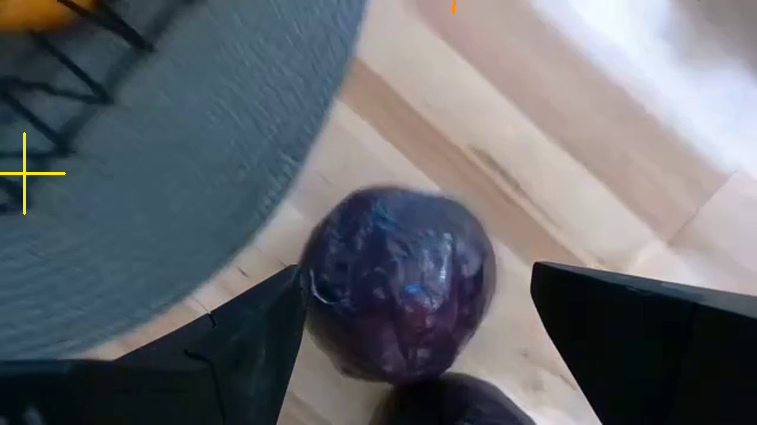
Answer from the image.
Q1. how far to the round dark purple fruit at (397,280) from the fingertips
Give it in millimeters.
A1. 10

